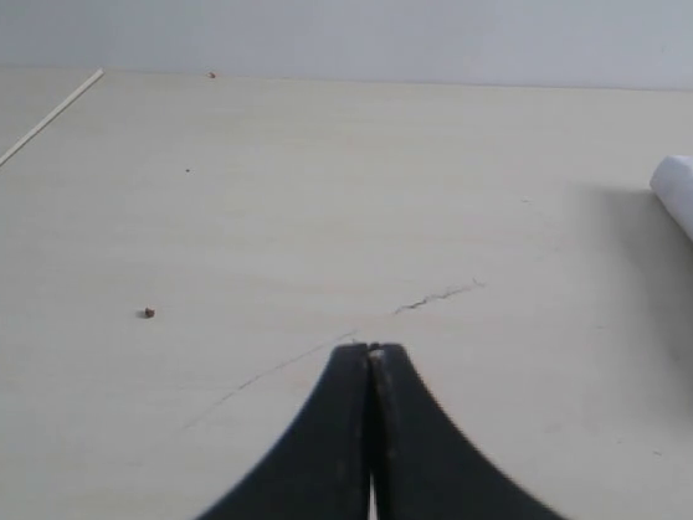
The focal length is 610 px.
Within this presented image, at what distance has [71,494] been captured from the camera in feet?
0.943

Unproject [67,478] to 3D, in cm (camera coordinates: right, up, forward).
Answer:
(-12.8, -10.0, 29.4)

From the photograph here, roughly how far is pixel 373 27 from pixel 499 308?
1.201 ft

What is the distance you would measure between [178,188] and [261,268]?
0.128 meters

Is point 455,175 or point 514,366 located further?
point 455,175

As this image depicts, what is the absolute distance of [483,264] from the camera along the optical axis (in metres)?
0.408

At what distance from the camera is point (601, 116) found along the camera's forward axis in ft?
1.919

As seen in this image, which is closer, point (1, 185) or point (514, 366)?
point (514, 366)

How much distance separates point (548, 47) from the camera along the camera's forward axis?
613 millimetres

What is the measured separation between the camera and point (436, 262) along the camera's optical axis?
41.1 cm

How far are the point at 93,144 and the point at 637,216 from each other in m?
0.457

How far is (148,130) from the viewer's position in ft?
1.863

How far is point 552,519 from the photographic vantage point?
64 mm

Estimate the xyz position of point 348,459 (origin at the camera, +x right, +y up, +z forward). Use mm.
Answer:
(0, -25, 79)

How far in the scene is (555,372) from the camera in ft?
1.101

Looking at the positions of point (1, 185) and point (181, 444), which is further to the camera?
point (1, 185)

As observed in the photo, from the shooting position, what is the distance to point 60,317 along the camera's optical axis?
14.80 inches

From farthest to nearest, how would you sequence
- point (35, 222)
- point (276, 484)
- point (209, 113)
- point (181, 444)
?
point (209, 113) > point (35, 222) > point (181, 444) > point (276, 484)

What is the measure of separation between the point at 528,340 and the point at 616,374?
49 mm

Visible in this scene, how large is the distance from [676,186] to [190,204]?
0.360 m

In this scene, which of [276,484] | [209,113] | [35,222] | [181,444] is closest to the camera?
[276,484]

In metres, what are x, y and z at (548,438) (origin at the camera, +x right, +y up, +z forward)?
(0.099, -0.087, 0.304)

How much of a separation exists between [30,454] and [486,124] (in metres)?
0.450
